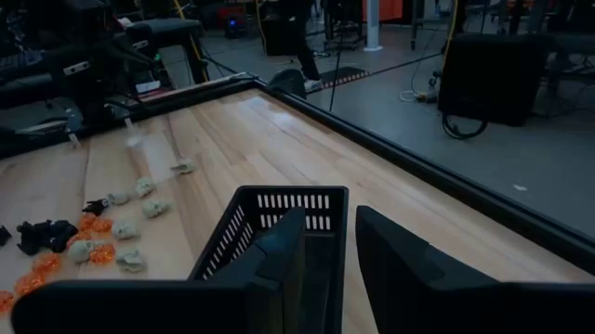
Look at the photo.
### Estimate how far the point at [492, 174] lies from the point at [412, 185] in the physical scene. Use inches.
62.4 inches

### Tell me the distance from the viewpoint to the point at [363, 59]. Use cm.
403.9 centimetres

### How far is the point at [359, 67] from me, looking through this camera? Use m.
3.762 metres

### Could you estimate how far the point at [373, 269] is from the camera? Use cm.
8.7 centimetres

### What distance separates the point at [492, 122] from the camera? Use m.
2.113 metres

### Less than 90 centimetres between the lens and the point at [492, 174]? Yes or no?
no

